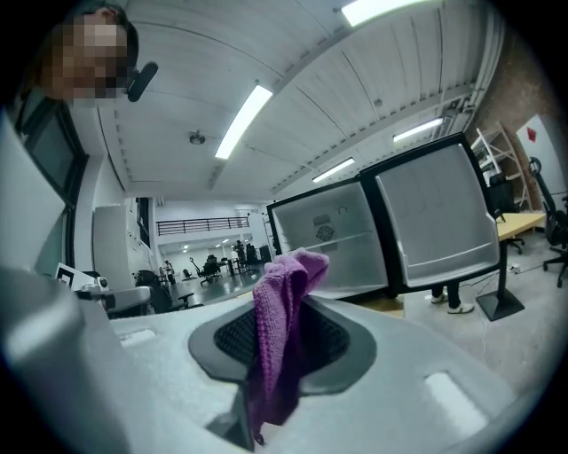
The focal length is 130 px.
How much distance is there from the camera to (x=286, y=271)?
8.6 centimetres

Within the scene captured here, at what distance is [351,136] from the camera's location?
2331mm

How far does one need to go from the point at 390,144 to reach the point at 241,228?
4.870m

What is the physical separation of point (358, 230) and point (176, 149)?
2.637 m

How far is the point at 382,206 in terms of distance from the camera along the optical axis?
38.0 centimetres

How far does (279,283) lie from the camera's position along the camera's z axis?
8.2 centimetres

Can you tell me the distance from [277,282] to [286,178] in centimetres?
387.5

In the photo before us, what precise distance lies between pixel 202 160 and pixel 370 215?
2.706m

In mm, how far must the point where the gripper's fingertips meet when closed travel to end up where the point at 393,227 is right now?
434

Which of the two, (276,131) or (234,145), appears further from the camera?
(276,131)

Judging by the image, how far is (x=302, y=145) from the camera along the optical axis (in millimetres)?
2437

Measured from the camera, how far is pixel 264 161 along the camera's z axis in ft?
8.798

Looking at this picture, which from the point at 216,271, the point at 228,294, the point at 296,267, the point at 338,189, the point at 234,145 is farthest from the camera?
the point at 216,271

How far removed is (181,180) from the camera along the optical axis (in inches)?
92.02

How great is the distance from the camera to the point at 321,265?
0.099 meters

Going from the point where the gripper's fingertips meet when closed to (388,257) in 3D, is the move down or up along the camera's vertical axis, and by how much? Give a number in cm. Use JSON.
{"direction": "down", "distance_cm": 4.6}

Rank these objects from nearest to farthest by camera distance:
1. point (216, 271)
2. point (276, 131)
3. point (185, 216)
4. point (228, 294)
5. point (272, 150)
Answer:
point (276, 131), point (272, 150), point (228, 294), point (185, 216), point (216, 271)

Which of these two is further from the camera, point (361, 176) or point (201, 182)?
point (201, 182)

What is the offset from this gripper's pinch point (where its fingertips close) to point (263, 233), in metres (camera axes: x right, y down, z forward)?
(-0.670, 0.106, 3.899)

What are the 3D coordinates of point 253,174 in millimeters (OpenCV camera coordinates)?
(-771, -1301, 3040)

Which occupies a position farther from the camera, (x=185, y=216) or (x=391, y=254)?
(x=185, y=216)

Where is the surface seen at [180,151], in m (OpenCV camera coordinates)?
(-1.702, -1.256, 1.670)

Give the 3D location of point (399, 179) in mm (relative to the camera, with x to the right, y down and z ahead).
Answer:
(365, -157, 339)

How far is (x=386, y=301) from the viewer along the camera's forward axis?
0.382 metres

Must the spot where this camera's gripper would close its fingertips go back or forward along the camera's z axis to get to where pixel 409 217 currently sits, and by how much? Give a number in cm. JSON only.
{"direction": "forward", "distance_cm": 22.2}

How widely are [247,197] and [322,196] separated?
332.9cm

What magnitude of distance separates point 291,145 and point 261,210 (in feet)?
7.525
